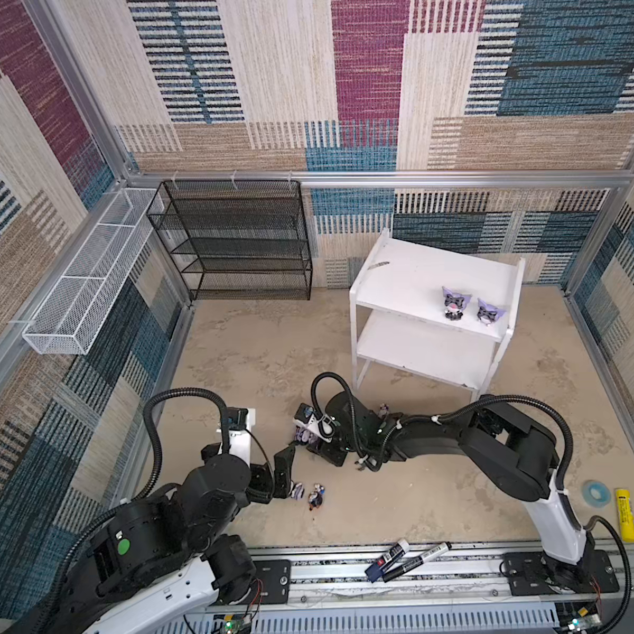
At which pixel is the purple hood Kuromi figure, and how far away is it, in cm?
(486, 314), 68.0 cm
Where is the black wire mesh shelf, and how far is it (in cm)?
(231, 246), 114.0 cm
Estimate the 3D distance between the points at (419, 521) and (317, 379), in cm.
36.0
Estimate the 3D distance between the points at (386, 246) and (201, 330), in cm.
61.8
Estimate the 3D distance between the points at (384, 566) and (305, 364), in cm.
50.8
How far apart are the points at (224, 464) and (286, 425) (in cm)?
47.1
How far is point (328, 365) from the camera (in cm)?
106.5
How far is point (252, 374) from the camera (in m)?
1.053
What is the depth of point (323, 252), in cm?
116.9
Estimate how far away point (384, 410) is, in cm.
95.9
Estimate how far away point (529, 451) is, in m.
0.538
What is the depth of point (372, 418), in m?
0.759
